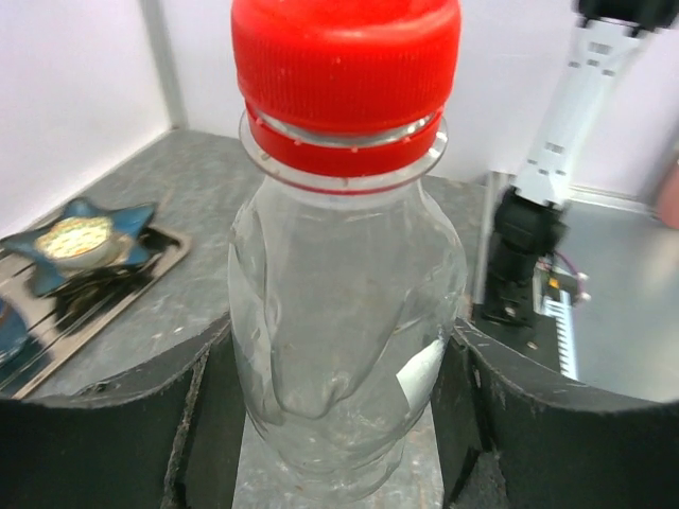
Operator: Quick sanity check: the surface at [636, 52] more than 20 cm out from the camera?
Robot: Yes
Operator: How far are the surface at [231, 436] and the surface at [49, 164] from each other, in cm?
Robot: 79.7 cm
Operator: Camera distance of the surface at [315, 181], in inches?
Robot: 2.7 in
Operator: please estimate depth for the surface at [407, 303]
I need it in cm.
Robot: 8.3 cm
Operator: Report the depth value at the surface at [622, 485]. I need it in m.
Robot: 0.049 m
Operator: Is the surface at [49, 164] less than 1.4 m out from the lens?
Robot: Yes
